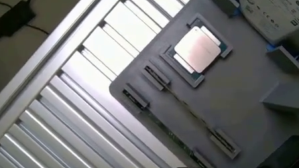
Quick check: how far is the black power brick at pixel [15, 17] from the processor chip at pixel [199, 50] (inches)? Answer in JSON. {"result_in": 45.7}
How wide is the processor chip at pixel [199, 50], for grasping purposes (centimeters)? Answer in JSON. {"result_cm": 4.2}
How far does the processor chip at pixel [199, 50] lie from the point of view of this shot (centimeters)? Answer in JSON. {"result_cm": 29.3}
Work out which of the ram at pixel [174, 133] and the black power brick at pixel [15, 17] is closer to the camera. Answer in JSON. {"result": "ram"}
